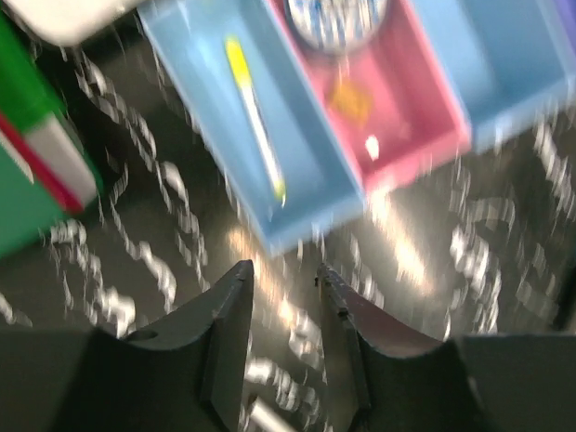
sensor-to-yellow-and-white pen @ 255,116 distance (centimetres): 29.3
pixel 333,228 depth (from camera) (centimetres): 31.3
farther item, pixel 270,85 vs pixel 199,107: pixel 270,85
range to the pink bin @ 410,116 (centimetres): 29.0
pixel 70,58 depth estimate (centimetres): 29.3
